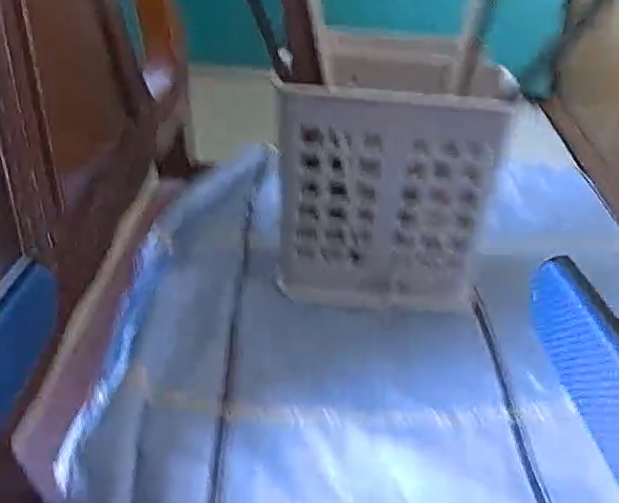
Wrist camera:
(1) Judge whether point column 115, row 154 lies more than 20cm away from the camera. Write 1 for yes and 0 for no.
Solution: 1
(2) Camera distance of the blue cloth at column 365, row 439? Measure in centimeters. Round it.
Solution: 31cm
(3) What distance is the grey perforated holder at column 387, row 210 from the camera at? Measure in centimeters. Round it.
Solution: 35cm
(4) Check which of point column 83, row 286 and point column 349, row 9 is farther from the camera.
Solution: Point column 349, row 9
